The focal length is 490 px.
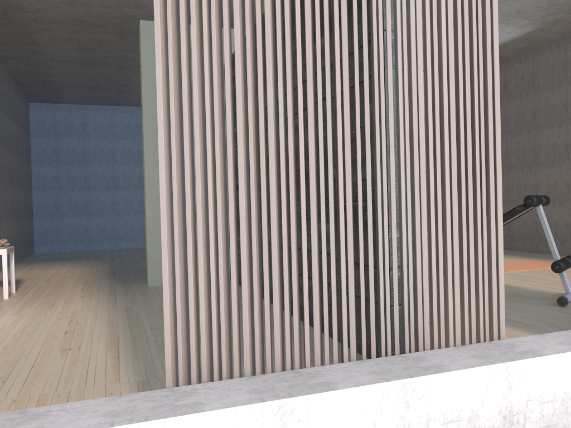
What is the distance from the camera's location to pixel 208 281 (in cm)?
134

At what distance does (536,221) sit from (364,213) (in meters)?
5.31

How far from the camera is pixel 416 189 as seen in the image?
1525mm

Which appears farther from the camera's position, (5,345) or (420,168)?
(5,345)

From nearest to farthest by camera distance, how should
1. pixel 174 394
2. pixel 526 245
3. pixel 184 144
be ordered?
pixel 174 394, pixel 184 144, pixel 526 245

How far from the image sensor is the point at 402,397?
4.16ft

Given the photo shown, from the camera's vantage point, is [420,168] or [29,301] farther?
[29,301]

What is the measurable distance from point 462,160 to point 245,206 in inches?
28.7

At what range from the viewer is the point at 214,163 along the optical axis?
4.46 feet

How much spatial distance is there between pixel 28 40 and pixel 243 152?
18.6 ft

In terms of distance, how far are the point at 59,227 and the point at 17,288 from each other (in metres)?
4.76

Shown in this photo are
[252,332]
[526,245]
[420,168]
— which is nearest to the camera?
[252,332]

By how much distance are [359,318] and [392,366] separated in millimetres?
985

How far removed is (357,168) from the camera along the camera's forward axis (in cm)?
146

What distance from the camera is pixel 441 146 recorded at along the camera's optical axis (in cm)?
159

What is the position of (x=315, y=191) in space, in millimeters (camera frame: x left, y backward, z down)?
(-87, -1420, -63)

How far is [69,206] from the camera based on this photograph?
9.29m

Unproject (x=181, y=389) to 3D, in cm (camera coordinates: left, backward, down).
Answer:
(26, -124, 44)

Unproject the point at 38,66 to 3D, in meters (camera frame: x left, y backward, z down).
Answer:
(3.41, -6.83, -2.05)

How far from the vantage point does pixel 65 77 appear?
746 centimetres

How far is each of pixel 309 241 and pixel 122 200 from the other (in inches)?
294

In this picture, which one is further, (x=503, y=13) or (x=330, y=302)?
(x=503, y=13)

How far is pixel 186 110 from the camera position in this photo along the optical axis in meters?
1.29
